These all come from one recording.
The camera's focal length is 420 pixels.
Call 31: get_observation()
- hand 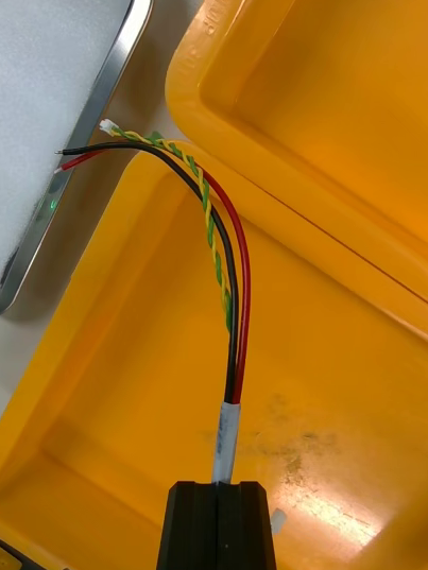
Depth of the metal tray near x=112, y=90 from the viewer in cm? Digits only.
22
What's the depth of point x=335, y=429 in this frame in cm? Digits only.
29
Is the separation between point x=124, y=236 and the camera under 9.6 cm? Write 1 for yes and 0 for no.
0
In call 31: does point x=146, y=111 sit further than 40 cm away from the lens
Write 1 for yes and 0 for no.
0
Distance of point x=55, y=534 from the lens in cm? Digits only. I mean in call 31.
30
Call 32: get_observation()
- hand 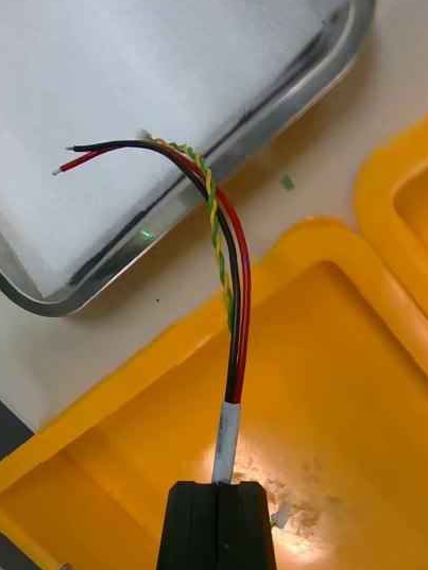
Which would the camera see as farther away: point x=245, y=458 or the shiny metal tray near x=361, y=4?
point x=245, y=458
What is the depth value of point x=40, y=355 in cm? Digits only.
31
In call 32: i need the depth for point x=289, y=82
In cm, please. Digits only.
20
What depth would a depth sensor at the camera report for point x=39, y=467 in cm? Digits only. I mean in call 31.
34
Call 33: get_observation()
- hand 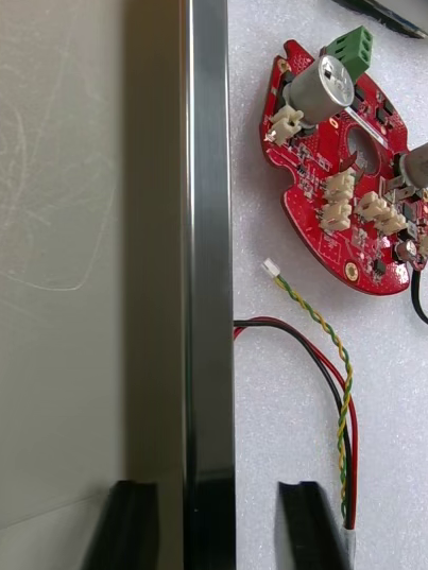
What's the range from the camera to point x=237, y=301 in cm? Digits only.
13
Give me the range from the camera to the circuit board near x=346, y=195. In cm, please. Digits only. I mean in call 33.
13
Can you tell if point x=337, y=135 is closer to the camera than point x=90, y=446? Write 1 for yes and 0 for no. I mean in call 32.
1
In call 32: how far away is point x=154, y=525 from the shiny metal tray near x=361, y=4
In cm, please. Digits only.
38
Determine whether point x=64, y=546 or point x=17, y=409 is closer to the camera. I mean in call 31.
point x=17, y=409
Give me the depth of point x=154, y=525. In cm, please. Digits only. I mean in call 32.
34
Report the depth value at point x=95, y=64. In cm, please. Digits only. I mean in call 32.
23
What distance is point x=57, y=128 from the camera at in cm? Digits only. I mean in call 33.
11
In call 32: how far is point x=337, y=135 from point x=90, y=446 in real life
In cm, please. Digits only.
28
